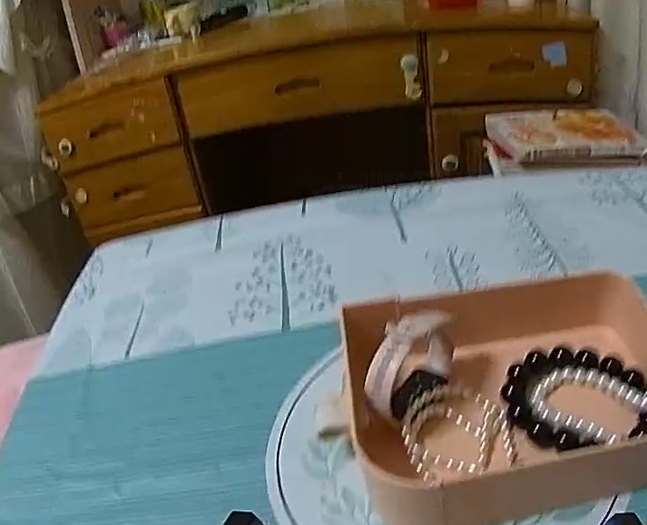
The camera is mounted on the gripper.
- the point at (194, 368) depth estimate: 378 mm.
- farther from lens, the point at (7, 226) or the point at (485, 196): The point at (7, 226).
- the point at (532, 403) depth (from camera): 285 mm.
